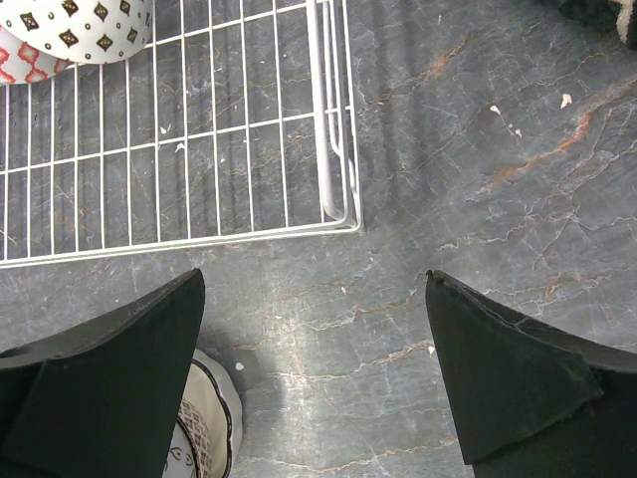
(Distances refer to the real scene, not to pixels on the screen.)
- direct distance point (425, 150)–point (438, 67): 67 millimeters
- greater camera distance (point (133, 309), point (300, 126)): point (300, 126)
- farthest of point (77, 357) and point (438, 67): point (438, 67)
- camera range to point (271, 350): 322 millimeters
